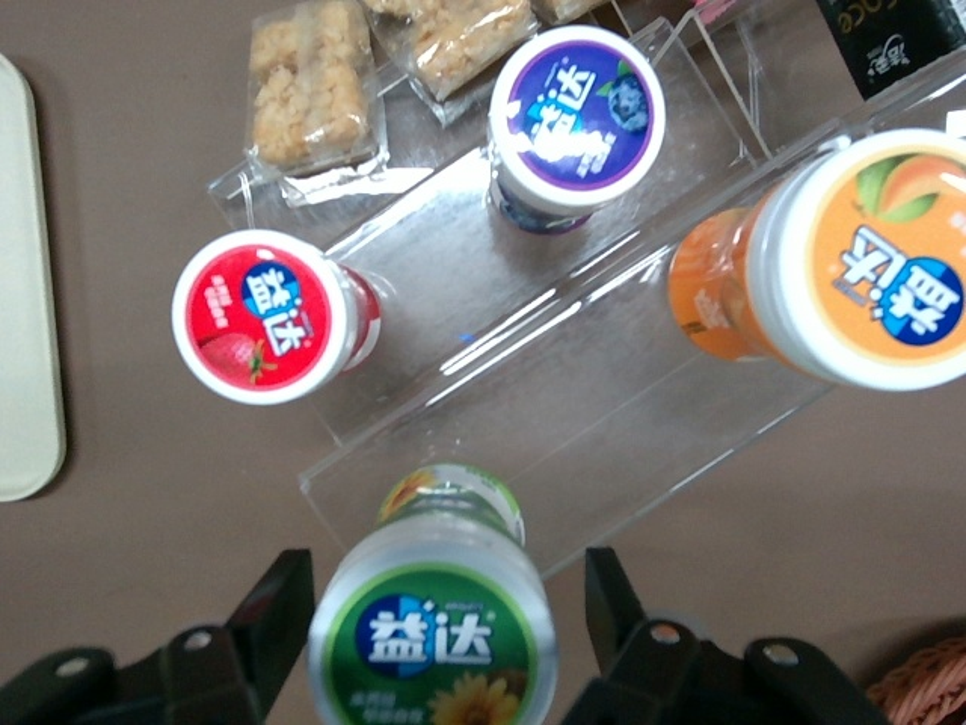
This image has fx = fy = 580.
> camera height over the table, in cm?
The camera is 35.1 cm above the table.
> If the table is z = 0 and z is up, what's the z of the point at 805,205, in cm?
The point at 805,205 is 23.1 cm above the table.
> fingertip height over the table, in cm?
The fingertips are 19.9 cm off the table.
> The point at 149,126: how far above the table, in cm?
Relative to the table, the height of the point at 149,126 is 0.0 cm.
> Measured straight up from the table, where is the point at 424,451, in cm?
Measured up from the table, the point at 424,451 is at 14.6 cm.
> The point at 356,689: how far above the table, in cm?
The point at 356,689 is 23.3 cm above the table.
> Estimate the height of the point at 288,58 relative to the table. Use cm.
The point at 288,58 is 3.7 cm above the table.
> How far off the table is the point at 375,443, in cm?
The point at 375,443 is 14.8 cm above the table.
